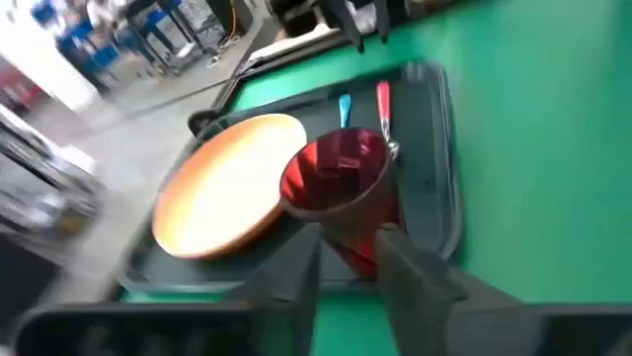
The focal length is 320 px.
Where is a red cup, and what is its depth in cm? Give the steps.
Position in the image: (339, 192)
Endpoints: (303, 146), (391, 222)
Size in pixels = √((391 − 303)² + (222 − 146)²) = 116 px
Real size ≈ 9.5 cm
Depth = focal length × real size ÷ size in pixels = 320 × 9.5 ÷ 116 = 26.2 cm
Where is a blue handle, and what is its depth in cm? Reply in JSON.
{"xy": [346, 99], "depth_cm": 50.8}
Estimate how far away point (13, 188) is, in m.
2.94
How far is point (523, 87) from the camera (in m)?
0.36
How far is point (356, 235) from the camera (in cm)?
23.1
